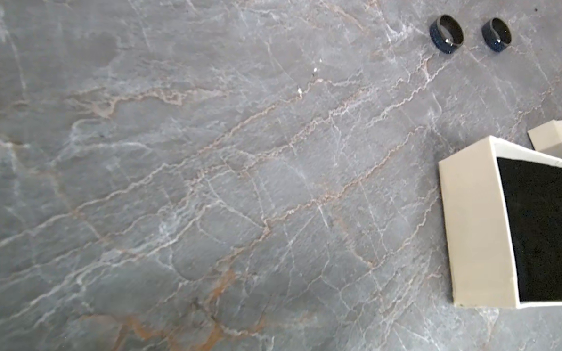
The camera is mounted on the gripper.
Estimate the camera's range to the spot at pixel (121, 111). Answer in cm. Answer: 12.3 cm
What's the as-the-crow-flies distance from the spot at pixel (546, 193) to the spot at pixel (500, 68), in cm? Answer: 11.1 cm
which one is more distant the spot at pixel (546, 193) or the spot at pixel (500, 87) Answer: The spot at pixel (500, 87)
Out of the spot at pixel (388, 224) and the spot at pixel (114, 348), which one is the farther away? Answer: The spot at pixel (388, 224)
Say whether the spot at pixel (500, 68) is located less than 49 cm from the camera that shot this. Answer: Yep
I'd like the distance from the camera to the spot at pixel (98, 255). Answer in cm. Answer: 10.7 cm
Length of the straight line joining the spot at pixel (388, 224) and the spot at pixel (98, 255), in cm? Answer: 11.3 cm
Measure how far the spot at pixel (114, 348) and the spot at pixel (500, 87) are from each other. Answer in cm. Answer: 25.2 cm
